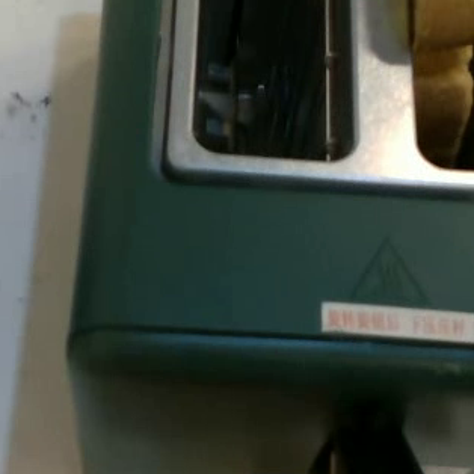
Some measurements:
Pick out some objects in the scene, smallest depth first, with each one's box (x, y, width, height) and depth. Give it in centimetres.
- bread slice: [414, 45, 60, 30]; 19.6 cm
- bread slice: [414, 65, 60, 103]; 20.3 cm

